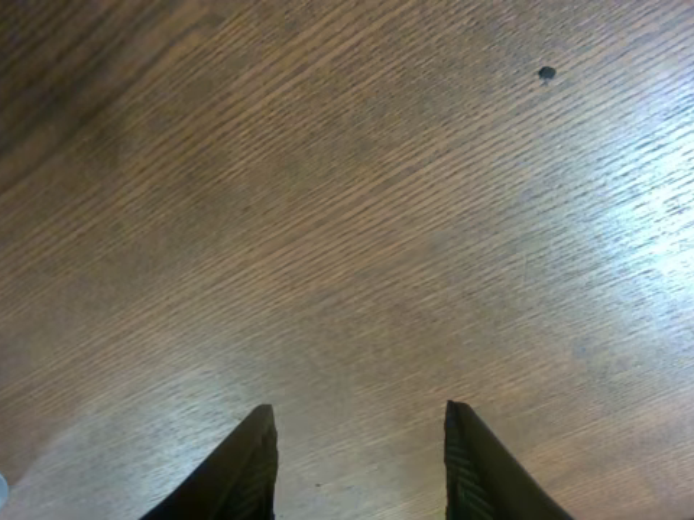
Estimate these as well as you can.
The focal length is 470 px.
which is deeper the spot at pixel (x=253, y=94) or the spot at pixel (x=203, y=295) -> The spot at pixel (x=203, y=295)
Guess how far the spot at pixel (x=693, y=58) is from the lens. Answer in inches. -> 5.6 inches
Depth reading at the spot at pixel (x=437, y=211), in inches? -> 6.6 inches
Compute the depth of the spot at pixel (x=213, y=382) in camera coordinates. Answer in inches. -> 8.3 inches
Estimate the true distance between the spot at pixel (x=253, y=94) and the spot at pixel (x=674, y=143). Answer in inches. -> 5.5 inches
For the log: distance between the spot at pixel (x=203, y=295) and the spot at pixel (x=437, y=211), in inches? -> 3.9 inches
